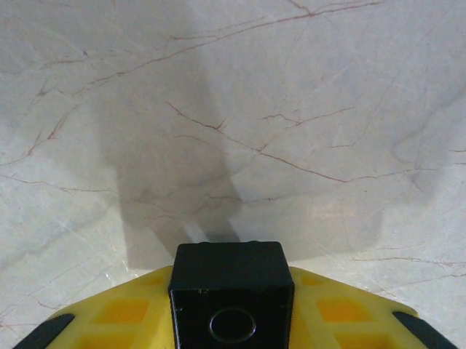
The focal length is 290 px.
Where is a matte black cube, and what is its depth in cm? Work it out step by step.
Location: (231, 289)
Edge pixels: (170, 295), (293, 295)
Size in the image = 293 − 170 = 123 px
True size ≈ 3.1 cm
Depth = focal length × true size / size in the image = 290 × 3.1 / 123 = 7.3 cm
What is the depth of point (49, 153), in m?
0.084
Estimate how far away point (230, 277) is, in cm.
7.4
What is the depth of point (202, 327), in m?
0.074
